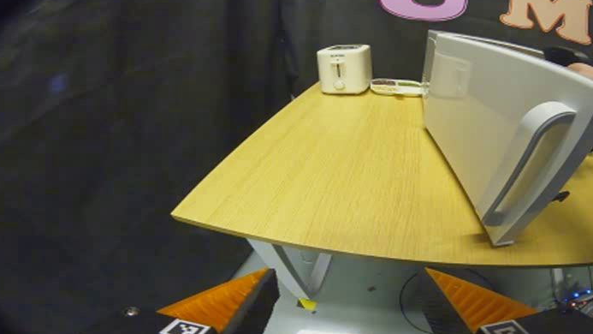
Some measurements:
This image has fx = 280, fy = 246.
### which of point (241, 125) and the round light-wood table @ (347, 181) does the camera see from farther away
a) the round light-wood table @ (347, 181)
b) point (241, 125)
b

### Next, the distance between point (243, 169) and point (565, 171).
a) 44.0 cm
b) 27.5 cm
a

### In terms of depth, which comes first from the camera: point (243, 169) or point (195, 92)?
a) point (195, 92)
b) point (243, 169)
b

### At what distance from the camera does the small white toaster @ (343, 68) appear?
a) 64.5 cm
b) 136.0 cm
c) 93.7 cm
a

